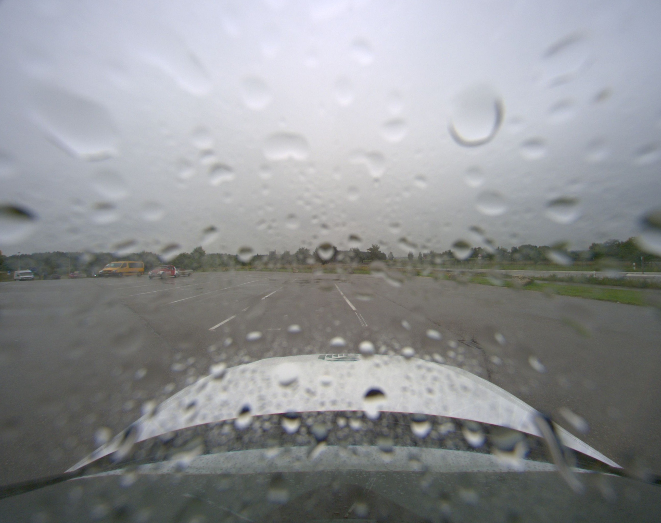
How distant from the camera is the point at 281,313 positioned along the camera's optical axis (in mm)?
7459

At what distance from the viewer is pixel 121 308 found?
345 inches

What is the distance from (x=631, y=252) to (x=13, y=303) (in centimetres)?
5928

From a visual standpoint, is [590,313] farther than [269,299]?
No

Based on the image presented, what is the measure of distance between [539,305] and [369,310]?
17.1ft

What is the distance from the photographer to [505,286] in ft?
42.8

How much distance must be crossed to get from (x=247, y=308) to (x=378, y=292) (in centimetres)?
663

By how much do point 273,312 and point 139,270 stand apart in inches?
1648

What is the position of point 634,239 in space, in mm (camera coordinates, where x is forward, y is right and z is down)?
(33944, 41105, -2783)

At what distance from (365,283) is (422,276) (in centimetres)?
818

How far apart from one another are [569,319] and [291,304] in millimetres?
7904

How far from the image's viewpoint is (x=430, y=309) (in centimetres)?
759

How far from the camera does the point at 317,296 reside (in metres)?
11.2

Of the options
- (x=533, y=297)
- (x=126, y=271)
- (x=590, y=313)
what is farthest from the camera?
(x=126, y=271)

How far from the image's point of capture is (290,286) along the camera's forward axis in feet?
53.0

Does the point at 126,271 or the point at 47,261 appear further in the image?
the point at 47,261

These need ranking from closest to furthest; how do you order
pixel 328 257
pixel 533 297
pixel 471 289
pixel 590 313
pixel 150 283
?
pixel 590 313 < pixel 533 297 < pixel 471 289 < pixel 150 283 < pixel 328 257

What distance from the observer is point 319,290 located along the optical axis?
13657 mm

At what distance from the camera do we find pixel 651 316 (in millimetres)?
5874

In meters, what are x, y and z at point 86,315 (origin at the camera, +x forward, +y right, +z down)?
(7.72, -7.77, 1.70)

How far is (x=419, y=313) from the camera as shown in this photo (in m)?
7.13

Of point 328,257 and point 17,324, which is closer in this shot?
point 17,324

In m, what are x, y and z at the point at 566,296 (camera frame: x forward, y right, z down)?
(9.13, 8.55, 1.31)
